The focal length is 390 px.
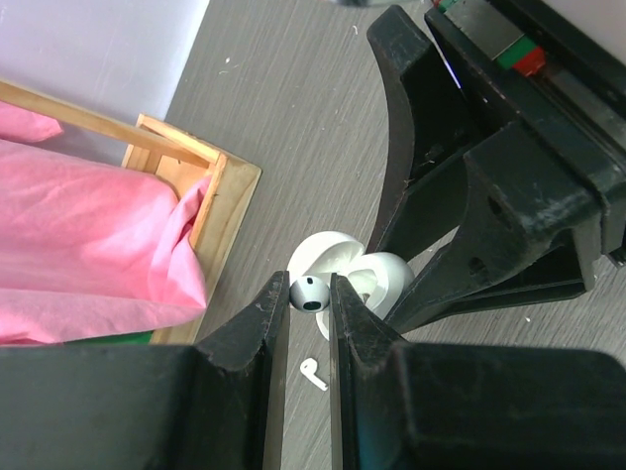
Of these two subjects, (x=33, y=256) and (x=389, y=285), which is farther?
(x=33, y=256)

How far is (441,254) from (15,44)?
1.968 ft

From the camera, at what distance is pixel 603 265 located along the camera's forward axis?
0.245 metres

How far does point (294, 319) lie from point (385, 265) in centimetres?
25.9

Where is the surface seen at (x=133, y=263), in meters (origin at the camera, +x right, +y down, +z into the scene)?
(-0.217, 0.034, 0.467)

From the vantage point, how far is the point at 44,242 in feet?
1.352

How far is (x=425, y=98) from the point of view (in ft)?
0.333

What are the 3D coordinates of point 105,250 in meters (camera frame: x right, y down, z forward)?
(-0.247, 0.018, 0.458)

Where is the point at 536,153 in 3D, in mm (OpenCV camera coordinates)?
(40, -15, 70)

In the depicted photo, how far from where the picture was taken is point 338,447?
0.247 ft

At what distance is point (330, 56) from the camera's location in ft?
1.366

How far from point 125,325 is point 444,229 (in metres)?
0.273

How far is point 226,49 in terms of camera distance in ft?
1.763

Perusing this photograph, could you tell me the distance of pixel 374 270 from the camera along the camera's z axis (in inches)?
5.88

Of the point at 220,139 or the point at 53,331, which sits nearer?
the point at 53,331

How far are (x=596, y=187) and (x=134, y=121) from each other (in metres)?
0.669

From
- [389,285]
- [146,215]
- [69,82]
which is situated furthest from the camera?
[69,82]

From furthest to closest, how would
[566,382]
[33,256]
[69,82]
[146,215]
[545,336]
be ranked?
[69,82] > [146,215] > [33,256] > [545,336] > [566,382]

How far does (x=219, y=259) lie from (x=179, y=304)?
97 millimetres

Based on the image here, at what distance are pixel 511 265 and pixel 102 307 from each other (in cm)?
31.5

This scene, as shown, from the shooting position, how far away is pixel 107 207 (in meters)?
0.476

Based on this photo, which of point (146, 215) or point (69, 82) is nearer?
point (146, 215)

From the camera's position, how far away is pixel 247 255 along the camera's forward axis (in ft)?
1.471
